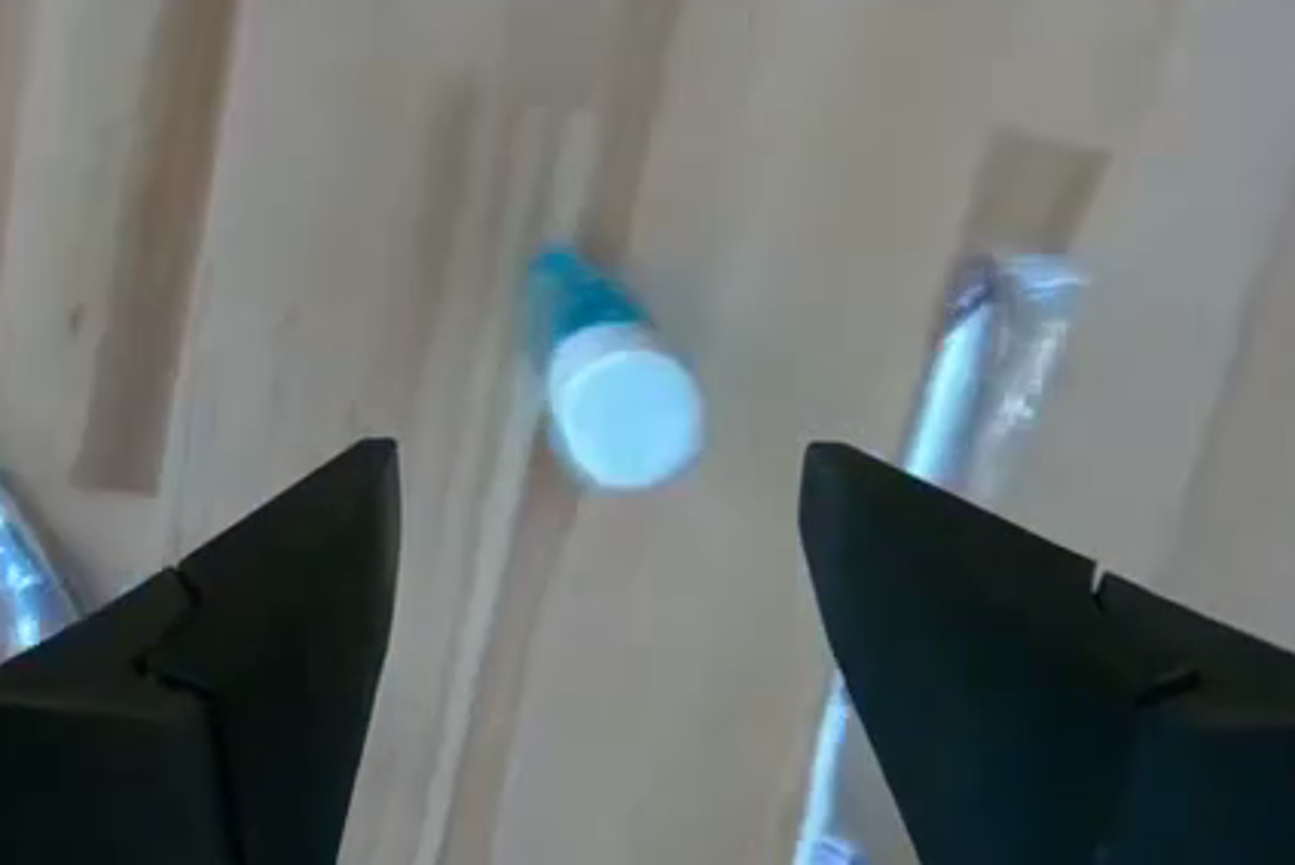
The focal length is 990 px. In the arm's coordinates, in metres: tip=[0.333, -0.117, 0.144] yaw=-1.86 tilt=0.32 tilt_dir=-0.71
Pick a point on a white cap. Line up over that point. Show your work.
White cap: pixel (621, 389)
Where the gripper would land: (482, 369)
Gap right in the image ≈ 0.013 m
Gap up in the image ≈ 0.006 m (measured in the arm's xy plane; from this camera angle, the point appears below the landing spot)
Image right, in the arm's axes = (cos(yaw), sin(yaw)) = (cos(-1.86), sin(-1.86)) = (-0.285, -0.958)
Image up, in the arm's axes = (-sin(yaw), cos(yaw)) = (0.958, -0.285)
Move = gap right · image right + gap up · image up = 0.013 · (-0.285, -0.958) + 0.006 · (0.958, -0.285) = (0.002, -0.014) m
Target = tip + move = (0.333, -0.117) + (0.002, -0.014) = (0.335, -0.131) m
Distance to move = √(0.002² + (-0.014)²) = 0.014 m
Already lined up (within 0.02 m)? 0.014 < 0.02, so yes
